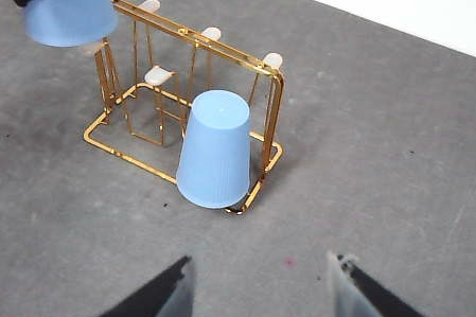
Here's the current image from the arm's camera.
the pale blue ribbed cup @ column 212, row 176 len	12.5 cm
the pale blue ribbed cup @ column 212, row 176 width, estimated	6.8 cm
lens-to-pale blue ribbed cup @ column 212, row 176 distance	48.3 cm
